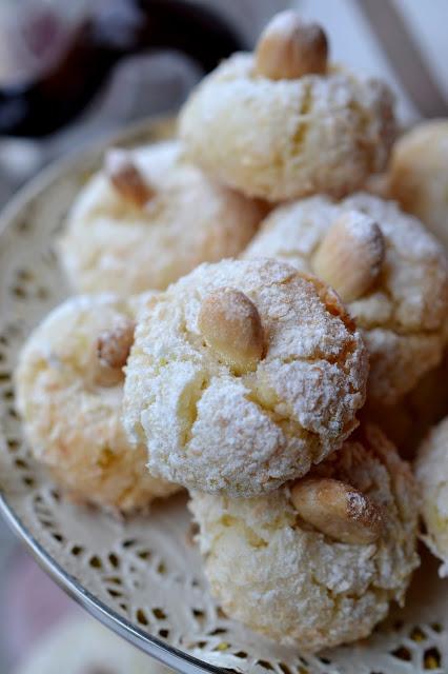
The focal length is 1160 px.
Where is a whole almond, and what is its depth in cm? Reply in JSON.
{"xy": [338, 510], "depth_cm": 22.2}
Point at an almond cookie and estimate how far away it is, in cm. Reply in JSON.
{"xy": [244, 376], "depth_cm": 21.9}
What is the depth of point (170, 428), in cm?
21.7
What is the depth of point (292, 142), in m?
0.264
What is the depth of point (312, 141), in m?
0.264
